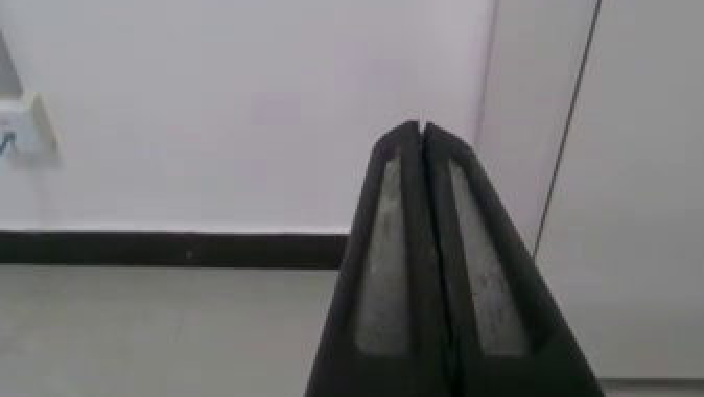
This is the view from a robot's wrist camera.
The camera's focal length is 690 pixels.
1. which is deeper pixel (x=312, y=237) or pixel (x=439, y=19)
Pixel (x=312, y=237).
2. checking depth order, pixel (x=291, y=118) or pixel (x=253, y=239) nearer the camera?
Pixel (x=291, y=118).
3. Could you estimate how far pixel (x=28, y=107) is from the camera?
About 71.4 centimeters.
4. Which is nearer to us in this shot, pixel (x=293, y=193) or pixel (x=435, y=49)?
Pixel (x=435, y=49).
